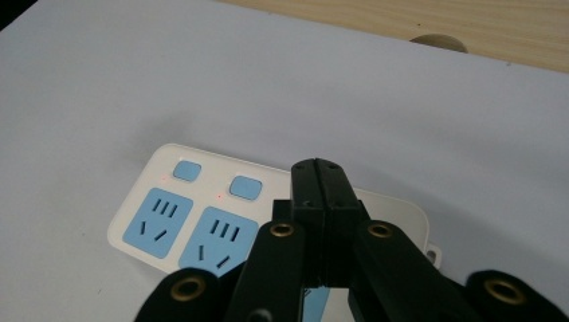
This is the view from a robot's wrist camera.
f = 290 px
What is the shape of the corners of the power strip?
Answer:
They are rounded.
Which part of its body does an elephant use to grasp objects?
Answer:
Its trunk.
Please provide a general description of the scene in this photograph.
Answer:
A white power strip with light blue socket panels and switches lies on a pale, plain surface. A black gripper extends from the bottom edge of the view and covers part of the strip. A light wood-coloured surface is visible along the top right.
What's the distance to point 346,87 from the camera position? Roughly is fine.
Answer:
Around 21 centimetres
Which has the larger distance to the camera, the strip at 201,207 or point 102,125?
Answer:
Point 102,125
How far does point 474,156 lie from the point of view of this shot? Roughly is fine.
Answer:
Around 16 centimetres
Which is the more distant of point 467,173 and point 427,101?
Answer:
Point 427,101
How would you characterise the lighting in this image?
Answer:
The lighting is rather dim and soft.
